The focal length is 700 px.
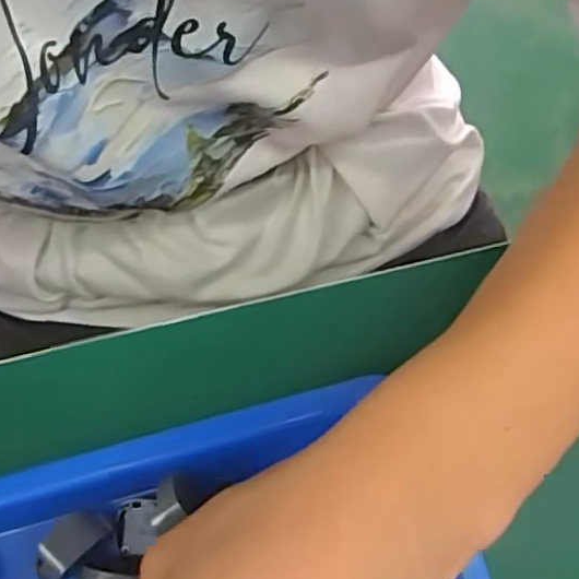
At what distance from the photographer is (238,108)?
0.313 metres

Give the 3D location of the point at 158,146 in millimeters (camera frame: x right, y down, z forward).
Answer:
(-58, -63, 310)

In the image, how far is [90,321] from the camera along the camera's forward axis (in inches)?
17.94

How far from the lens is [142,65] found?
0.914ft

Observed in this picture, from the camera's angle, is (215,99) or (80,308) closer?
(215,99)

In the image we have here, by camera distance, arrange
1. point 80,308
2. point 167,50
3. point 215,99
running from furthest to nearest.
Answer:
1. point 80,308
2. point 215,99
3. point 167,50

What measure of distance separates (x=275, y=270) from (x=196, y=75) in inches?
5.89

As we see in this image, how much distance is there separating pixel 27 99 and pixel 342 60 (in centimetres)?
13.0

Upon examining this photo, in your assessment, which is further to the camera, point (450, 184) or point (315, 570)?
point (450, 184)

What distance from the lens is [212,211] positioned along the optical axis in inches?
15.28

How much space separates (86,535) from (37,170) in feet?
0.502

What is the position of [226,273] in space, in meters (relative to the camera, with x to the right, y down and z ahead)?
(-0.037, -0.009, 0.410)

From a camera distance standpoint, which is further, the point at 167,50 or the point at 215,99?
the point at 215,99

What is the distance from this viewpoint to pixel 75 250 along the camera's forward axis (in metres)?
0.398

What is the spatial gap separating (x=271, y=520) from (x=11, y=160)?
0.651 feet

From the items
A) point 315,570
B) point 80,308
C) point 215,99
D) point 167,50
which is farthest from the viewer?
point 80,308

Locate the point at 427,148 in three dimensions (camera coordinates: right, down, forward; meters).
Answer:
(0.079, -0.081, 0.405)

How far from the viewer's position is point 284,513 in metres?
0.177

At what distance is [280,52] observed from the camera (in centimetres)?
29.2

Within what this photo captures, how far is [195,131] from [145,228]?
0.093m

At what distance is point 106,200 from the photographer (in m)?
0.310

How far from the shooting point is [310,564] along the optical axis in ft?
0.548

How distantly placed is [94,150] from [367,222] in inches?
7.13
